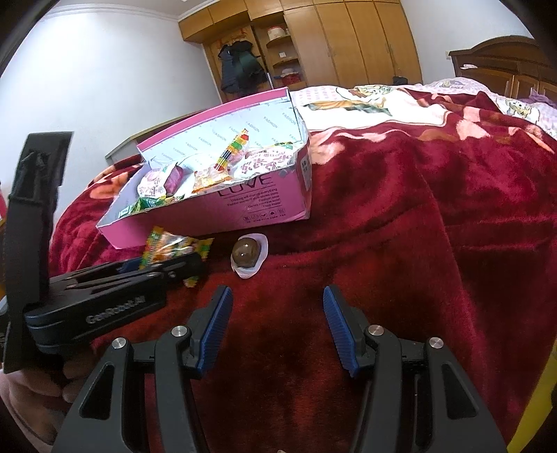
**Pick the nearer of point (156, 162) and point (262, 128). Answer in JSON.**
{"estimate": "point (262, 128)"}

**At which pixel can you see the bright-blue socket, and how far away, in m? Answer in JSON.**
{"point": null, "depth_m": null}

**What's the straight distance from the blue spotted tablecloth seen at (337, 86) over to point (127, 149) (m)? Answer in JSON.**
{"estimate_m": null}

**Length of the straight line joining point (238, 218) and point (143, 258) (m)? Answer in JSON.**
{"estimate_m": 0.094}

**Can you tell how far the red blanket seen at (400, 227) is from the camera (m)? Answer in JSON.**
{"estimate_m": 0.119}

